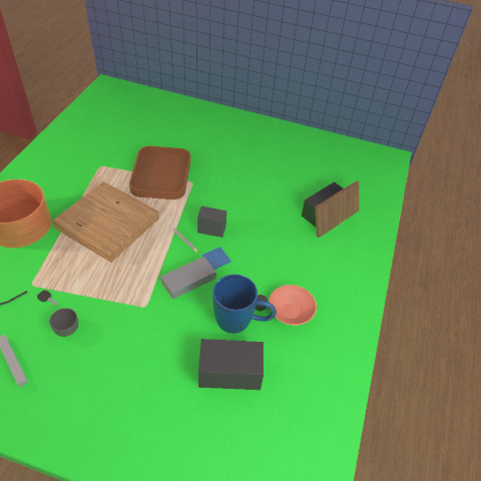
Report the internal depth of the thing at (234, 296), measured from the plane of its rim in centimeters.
8.9 centimetres
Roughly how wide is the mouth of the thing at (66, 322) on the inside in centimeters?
4.7 centimetres
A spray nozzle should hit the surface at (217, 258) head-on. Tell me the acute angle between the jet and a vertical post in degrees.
0 degrees
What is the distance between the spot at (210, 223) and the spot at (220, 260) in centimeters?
8.4 centimetres
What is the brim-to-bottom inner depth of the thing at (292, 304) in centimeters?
2.3 centimetres
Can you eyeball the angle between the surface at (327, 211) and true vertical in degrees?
16 degrees
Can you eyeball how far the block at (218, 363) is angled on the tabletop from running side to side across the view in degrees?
1 degree
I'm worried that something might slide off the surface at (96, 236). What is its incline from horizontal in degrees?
0 degrees
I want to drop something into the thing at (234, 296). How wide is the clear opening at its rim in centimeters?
7.7 centimetres
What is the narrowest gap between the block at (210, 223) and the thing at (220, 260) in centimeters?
2.9 centimetres
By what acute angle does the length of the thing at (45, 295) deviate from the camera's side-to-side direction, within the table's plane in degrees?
34 degrees
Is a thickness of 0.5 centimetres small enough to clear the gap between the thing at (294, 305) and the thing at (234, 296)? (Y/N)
Y
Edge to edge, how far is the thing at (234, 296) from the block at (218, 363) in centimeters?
4.2 centimetres
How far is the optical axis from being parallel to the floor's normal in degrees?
41 degrees
